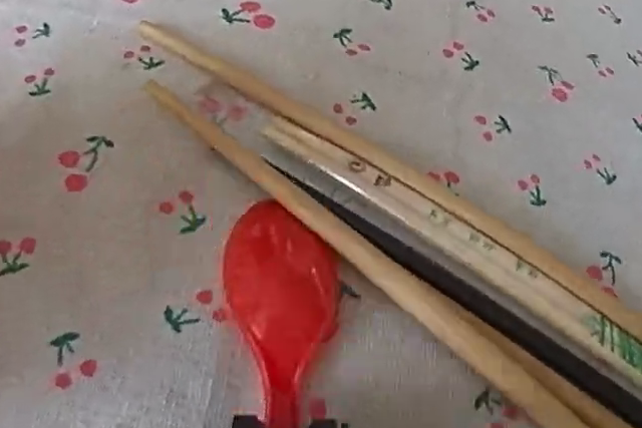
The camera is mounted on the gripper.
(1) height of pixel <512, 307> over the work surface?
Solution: 0.0 cm
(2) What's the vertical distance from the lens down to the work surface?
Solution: 12.8 cm
